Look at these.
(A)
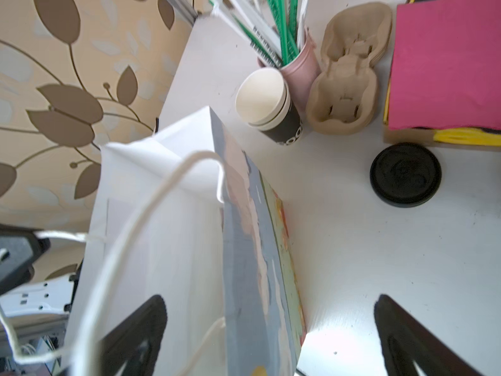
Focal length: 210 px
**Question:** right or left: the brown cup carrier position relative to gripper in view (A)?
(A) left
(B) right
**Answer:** B

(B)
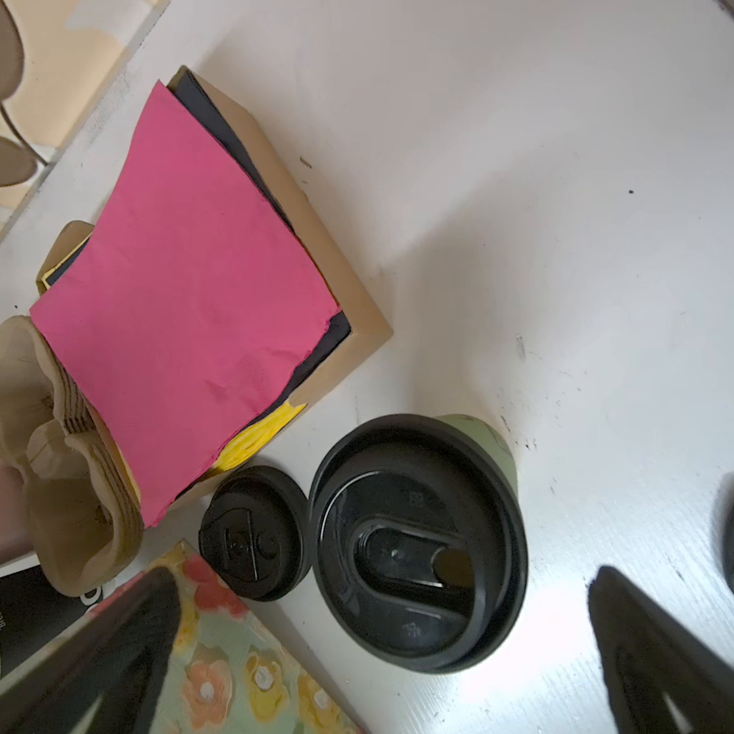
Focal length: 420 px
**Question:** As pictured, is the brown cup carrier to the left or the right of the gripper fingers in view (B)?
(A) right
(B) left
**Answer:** B

